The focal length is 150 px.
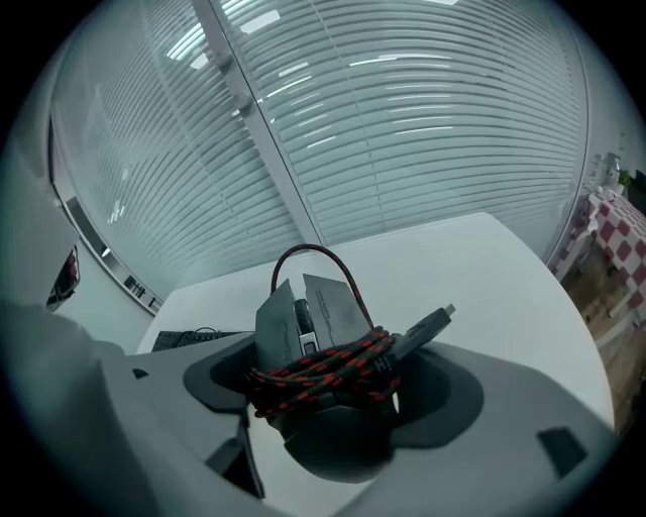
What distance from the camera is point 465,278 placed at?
0.247m

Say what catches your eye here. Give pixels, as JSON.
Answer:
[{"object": "grey mouse", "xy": [311, 322]}, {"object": "keyboard", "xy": [193, 338]}]

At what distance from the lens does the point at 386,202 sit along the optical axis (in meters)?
0.372

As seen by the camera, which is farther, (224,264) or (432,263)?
(224,264)

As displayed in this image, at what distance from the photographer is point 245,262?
1.782 feet

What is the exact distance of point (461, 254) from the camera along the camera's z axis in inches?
11.29

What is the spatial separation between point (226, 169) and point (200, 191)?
0.129 meters

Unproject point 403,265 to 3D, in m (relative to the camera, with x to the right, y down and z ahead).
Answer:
(0.179, 0.017, 0.323)

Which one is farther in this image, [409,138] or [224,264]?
[224,264]

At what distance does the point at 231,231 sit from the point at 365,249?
43.6cm

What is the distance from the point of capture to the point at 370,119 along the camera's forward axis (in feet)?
0.745

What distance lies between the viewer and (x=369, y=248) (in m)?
0.379

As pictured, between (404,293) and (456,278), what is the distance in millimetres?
120

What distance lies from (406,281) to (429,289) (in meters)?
0.050

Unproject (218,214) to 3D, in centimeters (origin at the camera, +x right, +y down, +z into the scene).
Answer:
(-34.6, -14.1, 43.0)

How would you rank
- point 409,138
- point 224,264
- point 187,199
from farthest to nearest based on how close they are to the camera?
point 224,264, point 187,199, point 409,138

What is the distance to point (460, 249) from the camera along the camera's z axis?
0.968 feet

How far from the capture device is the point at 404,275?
0.305 m
